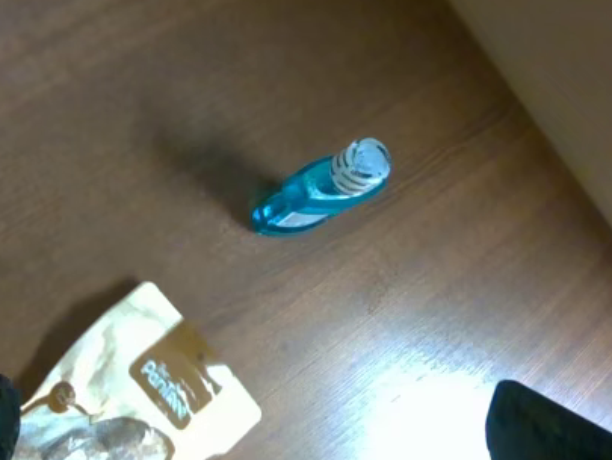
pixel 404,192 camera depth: 533 mm.
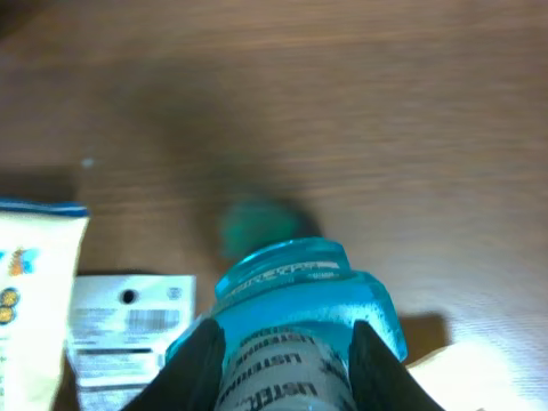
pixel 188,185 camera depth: 241 mm.
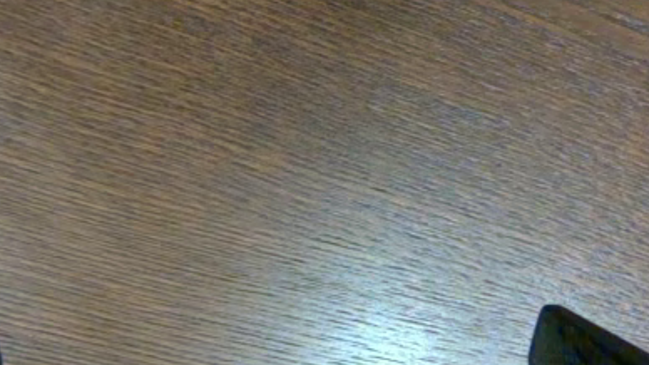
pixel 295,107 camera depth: 133 mm.
